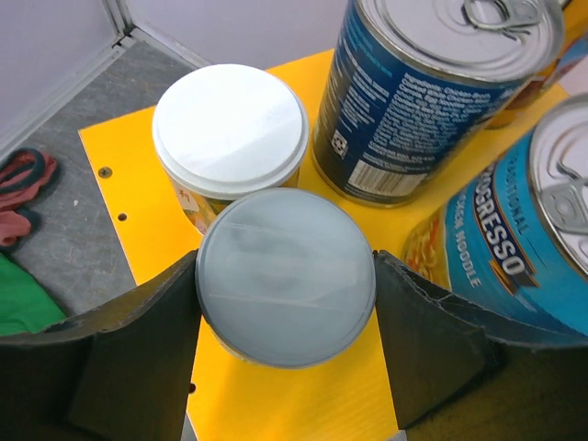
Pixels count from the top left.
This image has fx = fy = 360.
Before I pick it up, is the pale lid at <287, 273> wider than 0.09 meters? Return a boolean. false
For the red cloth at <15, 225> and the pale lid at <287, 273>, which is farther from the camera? the red cloth
